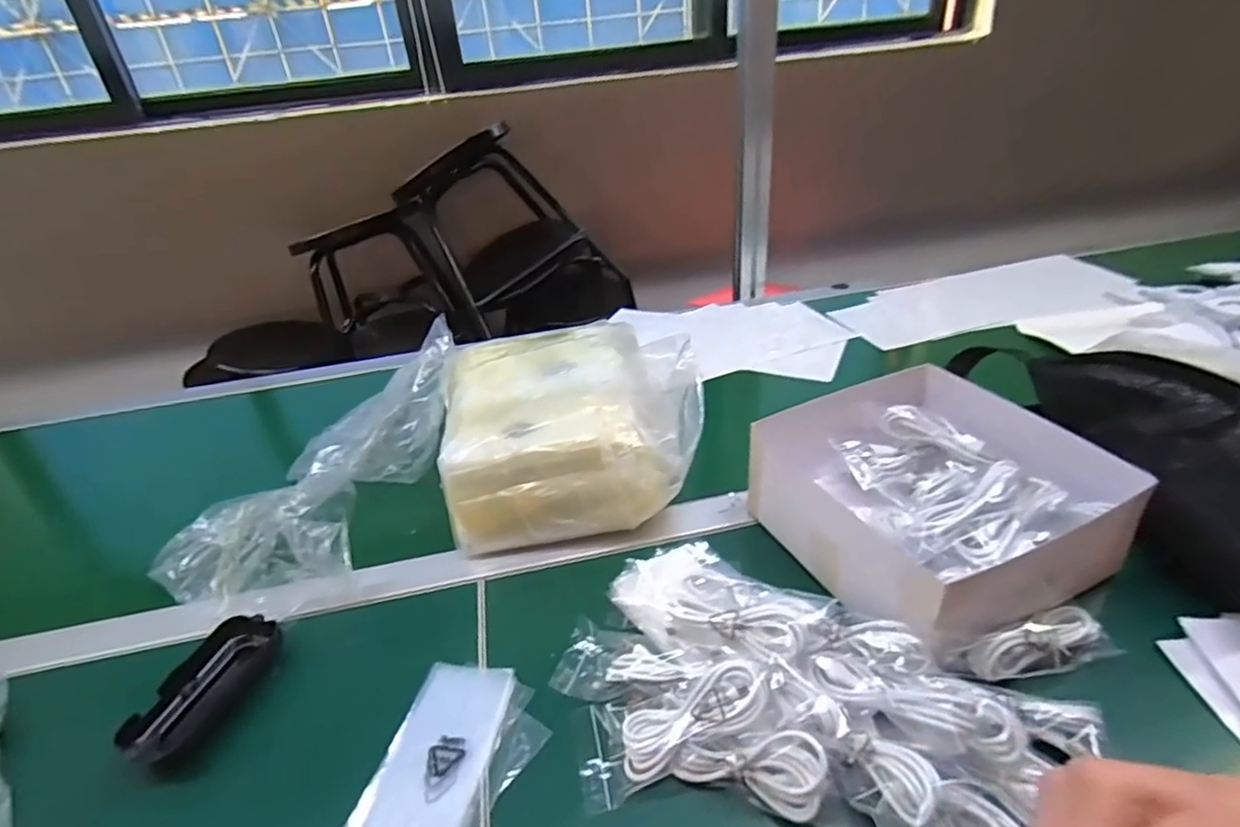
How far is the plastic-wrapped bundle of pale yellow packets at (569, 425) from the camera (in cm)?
61.1
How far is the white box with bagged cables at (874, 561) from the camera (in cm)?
50.8
